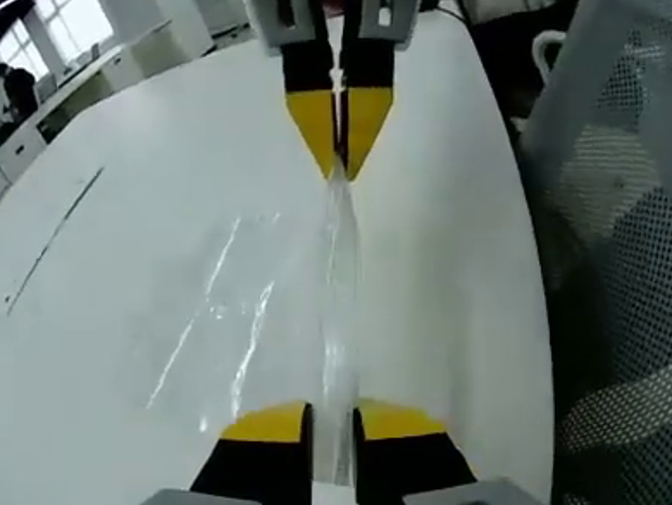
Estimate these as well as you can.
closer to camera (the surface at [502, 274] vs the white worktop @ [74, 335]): surface at [502, 274]
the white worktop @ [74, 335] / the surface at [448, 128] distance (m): 0.403
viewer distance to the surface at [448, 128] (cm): 30.9
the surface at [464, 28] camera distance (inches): 18.3
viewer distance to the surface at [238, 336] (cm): 23.1
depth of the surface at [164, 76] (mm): 806
